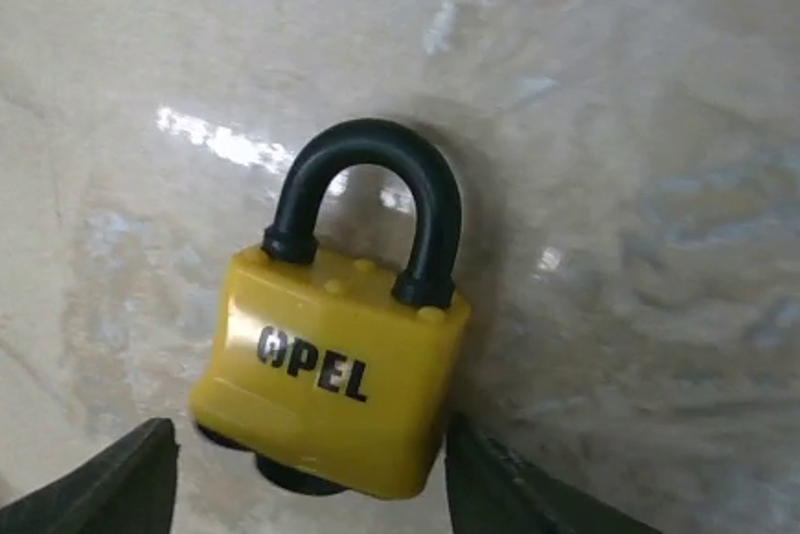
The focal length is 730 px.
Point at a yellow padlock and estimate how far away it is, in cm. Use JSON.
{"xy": [335, 348], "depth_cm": 12.2}
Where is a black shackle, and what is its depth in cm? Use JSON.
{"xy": [357, 142], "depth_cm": 11.8}
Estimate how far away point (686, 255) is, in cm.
11.6
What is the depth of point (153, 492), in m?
0.126
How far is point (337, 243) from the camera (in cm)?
14.8
